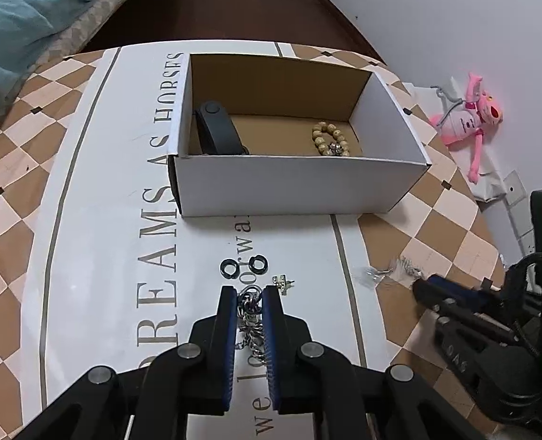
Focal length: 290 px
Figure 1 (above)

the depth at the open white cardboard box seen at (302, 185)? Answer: About 19.2 cm
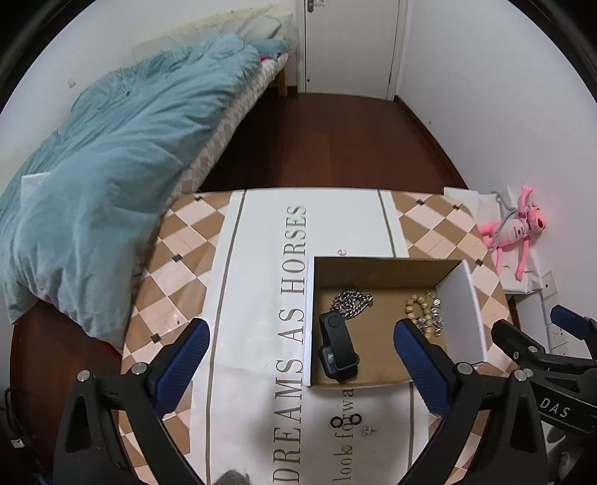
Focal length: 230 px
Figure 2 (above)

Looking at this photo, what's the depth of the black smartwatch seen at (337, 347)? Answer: About 18.7 cm
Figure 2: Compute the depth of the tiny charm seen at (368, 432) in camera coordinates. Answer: About 17.9 cm
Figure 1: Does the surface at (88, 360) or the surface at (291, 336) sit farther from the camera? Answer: The surface at (88, 360)
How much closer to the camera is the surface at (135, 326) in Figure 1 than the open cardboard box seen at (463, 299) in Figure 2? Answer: 3.9 cm
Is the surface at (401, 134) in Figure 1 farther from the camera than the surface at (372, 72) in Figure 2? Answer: No
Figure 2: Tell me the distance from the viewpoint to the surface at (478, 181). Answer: About 82.7 cm
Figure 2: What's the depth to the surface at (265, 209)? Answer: About 34.3 cm
